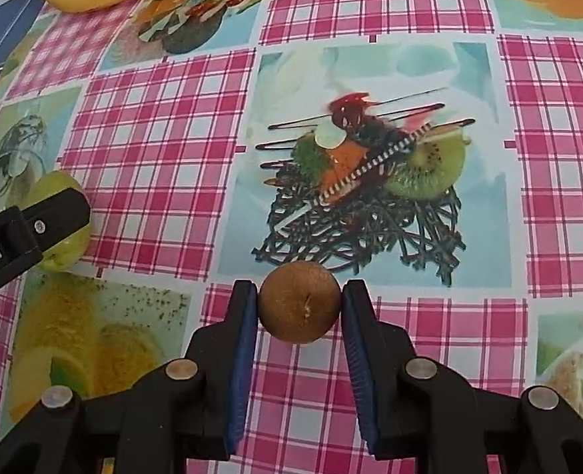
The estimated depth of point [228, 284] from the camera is 16.4 cm.
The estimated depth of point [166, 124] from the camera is 20.3 cm.
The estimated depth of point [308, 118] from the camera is 17.9 cm.
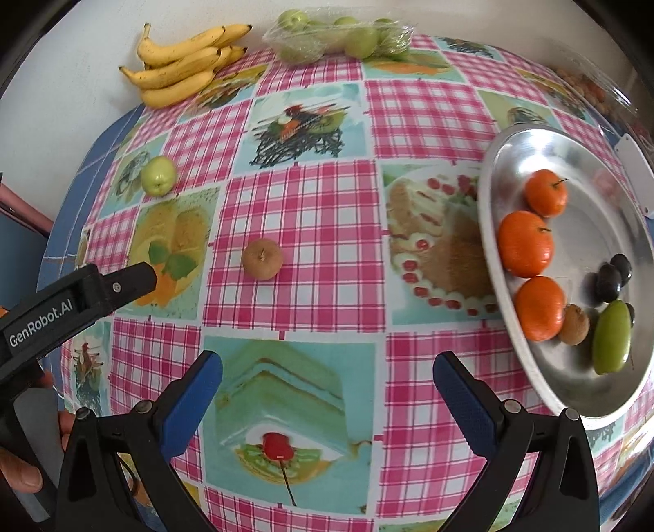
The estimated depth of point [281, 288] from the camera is 15.8 cm.
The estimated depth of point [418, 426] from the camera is 11.9 cm.
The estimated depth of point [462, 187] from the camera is 15.3 cm.
